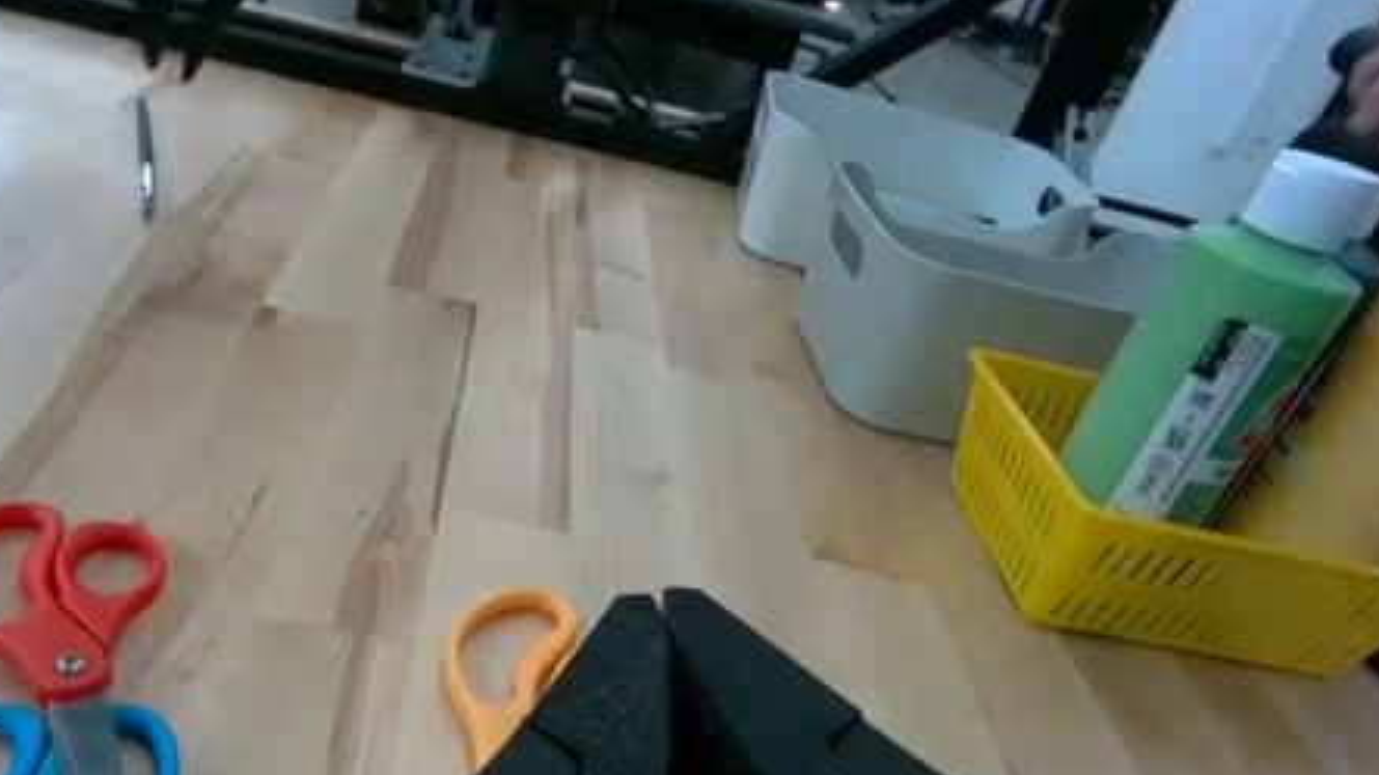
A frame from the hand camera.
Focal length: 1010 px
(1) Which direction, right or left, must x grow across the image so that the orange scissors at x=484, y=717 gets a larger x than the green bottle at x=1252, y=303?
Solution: left
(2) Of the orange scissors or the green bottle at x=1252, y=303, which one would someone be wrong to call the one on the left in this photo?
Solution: the green bottle
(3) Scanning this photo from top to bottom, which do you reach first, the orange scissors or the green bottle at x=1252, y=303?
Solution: the green bottle
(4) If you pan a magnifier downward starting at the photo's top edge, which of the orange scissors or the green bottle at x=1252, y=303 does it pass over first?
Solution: the green bottle
